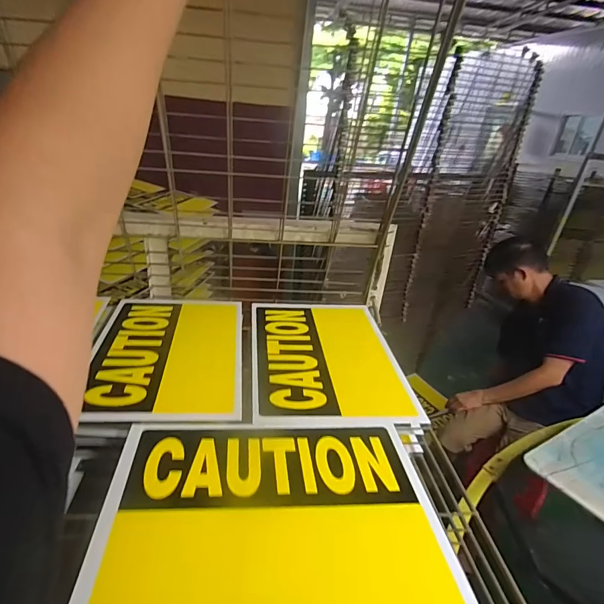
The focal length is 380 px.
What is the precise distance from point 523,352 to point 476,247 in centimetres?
69.7

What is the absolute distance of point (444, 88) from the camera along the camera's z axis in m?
1.659

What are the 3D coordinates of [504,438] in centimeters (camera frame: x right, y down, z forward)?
(85.8, 59.6, 164.1)

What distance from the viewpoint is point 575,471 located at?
3.449 feet

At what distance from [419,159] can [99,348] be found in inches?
64.49

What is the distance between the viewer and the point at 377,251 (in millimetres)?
783

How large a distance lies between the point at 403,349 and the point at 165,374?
2.353 m

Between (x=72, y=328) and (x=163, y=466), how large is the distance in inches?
12.03

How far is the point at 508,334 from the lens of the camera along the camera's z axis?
5.547 ft

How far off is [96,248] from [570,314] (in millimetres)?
1769

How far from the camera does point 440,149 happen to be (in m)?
1.780

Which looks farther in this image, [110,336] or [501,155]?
[501,155]

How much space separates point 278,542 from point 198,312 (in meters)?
0.483

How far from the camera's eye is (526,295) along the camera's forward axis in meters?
1.621

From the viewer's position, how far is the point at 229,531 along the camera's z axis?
1.183ft

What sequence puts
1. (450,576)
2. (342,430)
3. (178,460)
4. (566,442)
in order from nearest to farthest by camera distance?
(450,576) → (178,460) → (342,430) → (566,442)

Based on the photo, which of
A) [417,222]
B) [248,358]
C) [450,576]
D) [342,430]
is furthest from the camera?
[417,222]

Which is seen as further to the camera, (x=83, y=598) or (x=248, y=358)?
(x=248, y=358)

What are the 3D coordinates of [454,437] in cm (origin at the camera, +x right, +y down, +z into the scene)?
(64.7, 59.6, 163.5)

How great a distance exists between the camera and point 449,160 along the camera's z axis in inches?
71.62

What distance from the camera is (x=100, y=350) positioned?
0.602m

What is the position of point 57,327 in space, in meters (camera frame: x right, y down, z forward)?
(-0.114, 0.013, 0.166)

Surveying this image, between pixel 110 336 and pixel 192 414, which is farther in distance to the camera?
pixel 110 336
